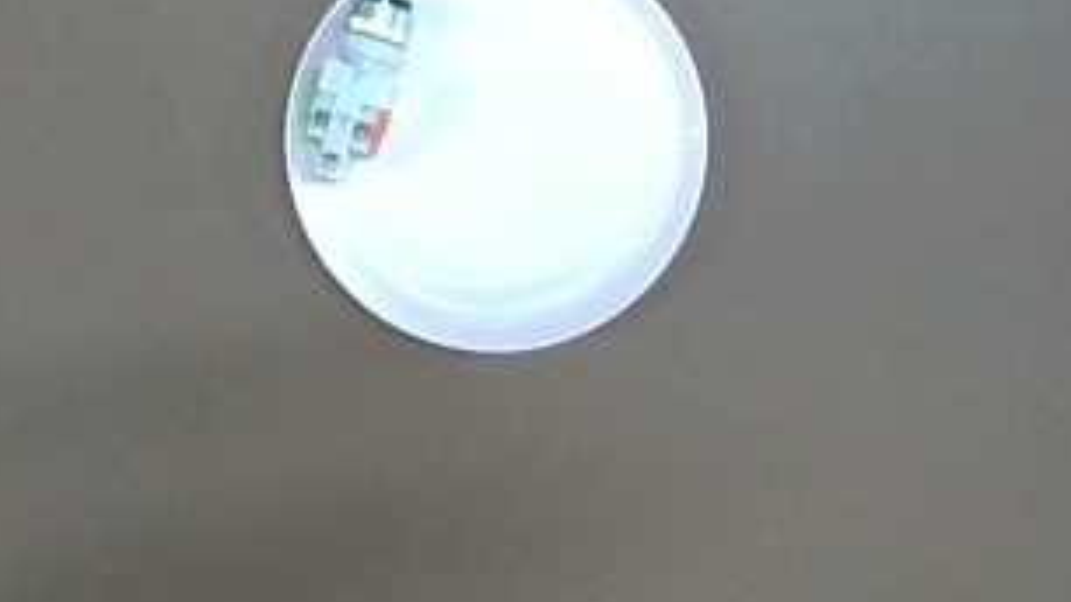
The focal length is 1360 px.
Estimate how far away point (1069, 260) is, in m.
0.610
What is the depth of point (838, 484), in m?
0.622
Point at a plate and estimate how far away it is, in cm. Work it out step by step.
Pixel: (526, 197)
Endpoints: (285, 140), (705, 140)
Size in the image = 705 - 285 = 420 px
Actual size: about 18.4 cm
Depth = focal length * actual size / size in the image = 1360 * 18.4 / 420 = 59.6 cm
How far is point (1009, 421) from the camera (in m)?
0.618
